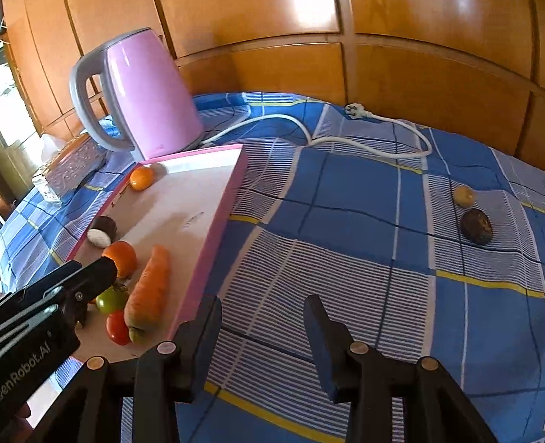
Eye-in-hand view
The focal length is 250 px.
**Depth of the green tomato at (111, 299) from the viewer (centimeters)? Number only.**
17.0

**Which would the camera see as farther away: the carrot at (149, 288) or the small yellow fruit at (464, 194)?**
small yellow fruit

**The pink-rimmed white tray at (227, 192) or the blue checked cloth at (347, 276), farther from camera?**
pink-rimmed white tray

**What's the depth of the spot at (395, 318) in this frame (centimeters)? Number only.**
16.0

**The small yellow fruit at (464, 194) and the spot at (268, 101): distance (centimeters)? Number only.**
38.1

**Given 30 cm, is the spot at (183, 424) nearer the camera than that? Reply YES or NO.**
YES

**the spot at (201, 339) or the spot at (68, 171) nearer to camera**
spot at (201, 339)

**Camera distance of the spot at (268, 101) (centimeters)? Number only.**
44.6

